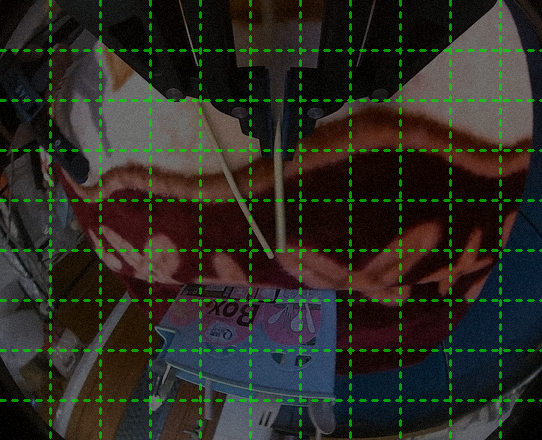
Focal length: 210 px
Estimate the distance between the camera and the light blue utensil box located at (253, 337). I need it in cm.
15.0 centimetres.
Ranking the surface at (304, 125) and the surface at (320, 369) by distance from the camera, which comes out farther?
The surface at (320, 369) is deeper.
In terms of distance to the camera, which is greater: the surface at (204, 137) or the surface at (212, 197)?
That would be the surface at (212, 197).
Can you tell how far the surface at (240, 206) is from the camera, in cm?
Roughly 14.2 centimetres from the viewpoint.
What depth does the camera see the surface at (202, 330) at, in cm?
Roughly 16.2 centimetres from the viewpoint.
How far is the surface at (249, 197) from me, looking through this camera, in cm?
Roughly 14.4 centimetres.
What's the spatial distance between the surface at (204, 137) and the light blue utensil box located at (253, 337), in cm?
Close to 15.9 centimetres.
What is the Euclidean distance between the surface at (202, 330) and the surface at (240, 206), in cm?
About 12.5 centimetres.
